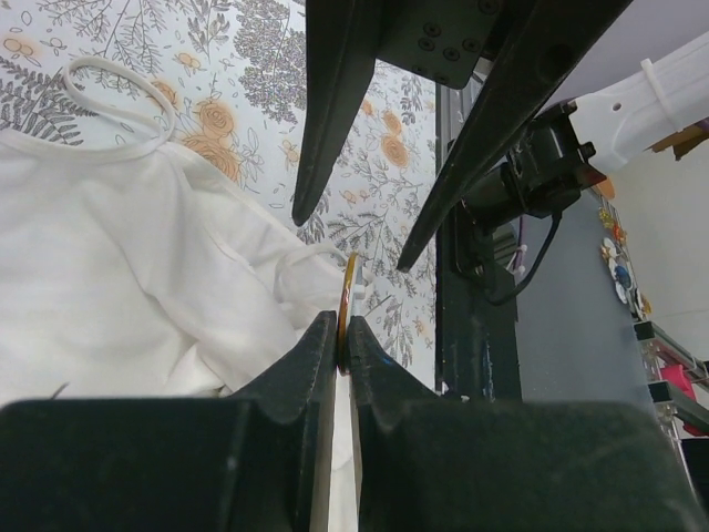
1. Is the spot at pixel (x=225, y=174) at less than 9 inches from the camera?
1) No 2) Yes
1
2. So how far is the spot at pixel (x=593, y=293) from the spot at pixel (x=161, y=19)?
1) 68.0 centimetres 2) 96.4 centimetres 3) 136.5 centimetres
1
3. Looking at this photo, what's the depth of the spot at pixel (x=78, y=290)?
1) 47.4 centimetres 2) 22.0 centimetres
2
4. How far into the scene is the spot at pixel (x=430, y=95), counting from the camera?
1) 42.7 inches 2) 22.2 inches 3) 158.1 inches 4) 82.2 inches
2
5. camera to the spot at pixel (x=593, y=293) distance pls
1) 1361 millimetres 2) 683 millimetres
2
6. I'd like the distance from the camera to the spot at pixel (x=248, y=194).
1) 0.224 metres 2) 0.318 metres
2
